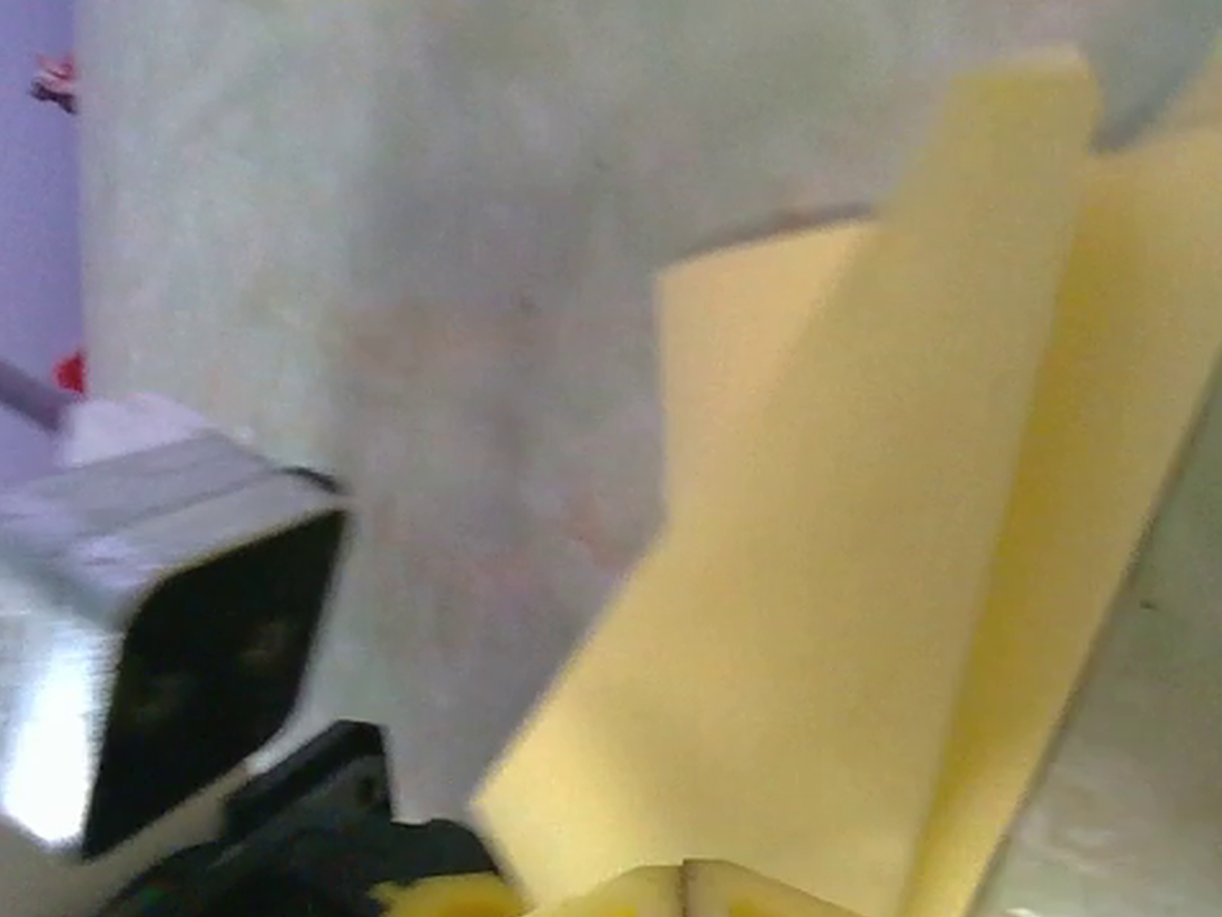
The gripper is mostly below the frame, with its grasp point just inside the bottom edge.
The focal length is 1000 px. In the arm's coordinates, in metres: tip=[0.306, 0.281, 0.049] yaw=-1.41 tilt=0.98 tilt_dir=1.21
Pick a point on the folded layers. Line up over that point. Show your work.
Folded layers: at (915, 545)
Spot straight below the gripper: (930, 828)
Gap right in the image ≈ 0.000 m
Gap up in the image ≈ 0.032 m
Image right, in the arm's axes = (cos(yaw), sin(yaw)) = (cos(-1.41), sin(-1.41)) = (0.160, -0.987)
Image up, in the arm's axes = (-sin(yaw), cos(yaw)) = (0.987, 0.160)
Move = gap right * image right + gap up * image up = 0.000 * (0.160, -0.987) + 0.032 * (0.987, 0.160) = (0.032, 0.005) m
Target = tip + move = (0.306, 0.281) + (0.032, 0.005) = (0.338, 0.286) m
Distance to move = sqrt(0.032^2 + 0.005^2) = 0.032 m
Already lined up (within 0.02 m)? 0.032 >= 0.02, so no
